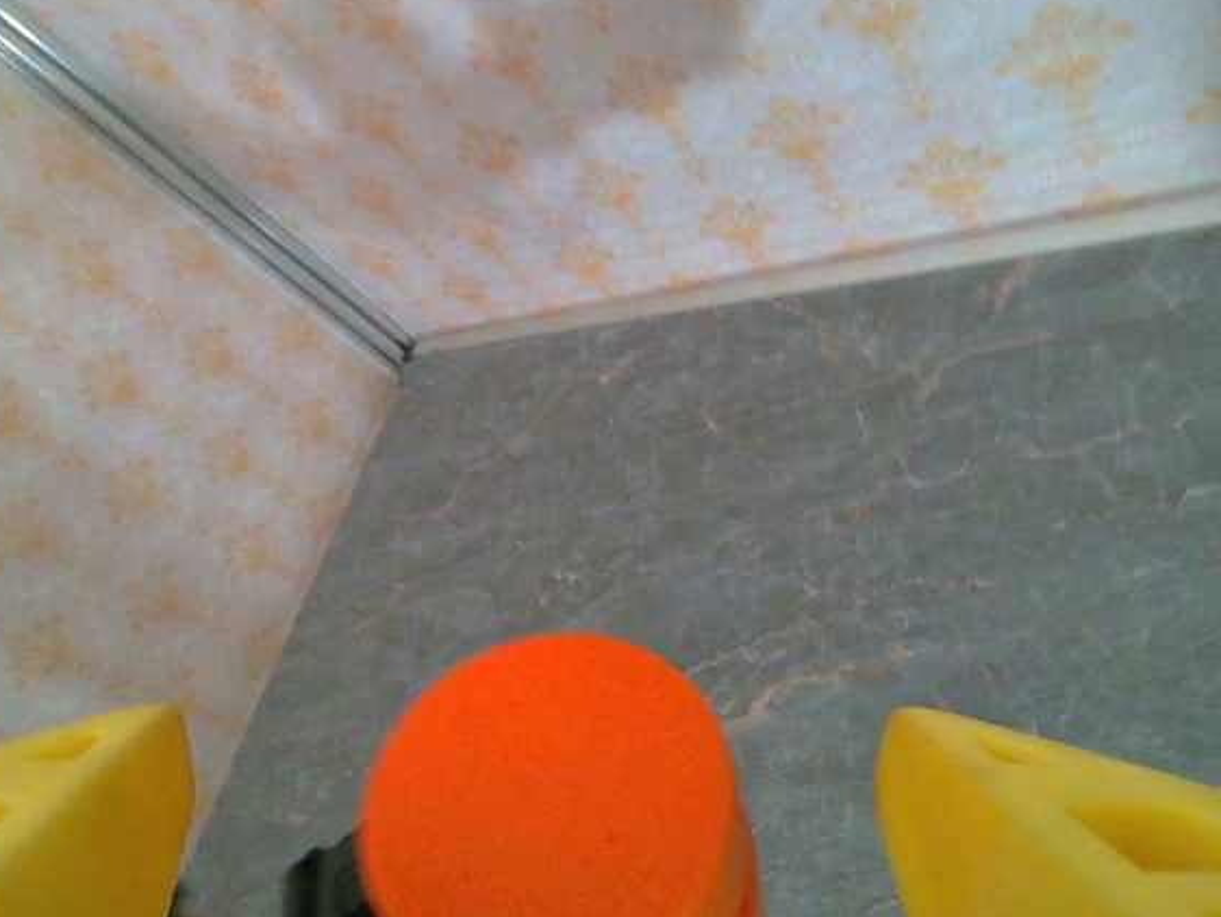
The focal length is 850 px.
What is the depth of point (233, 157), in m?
0.738
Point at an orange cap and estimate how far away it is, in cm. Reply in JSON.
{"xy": [557, 815], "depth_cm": 10.5}
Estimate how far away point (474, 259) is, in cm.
75.1
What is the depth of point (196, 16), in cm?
60.1
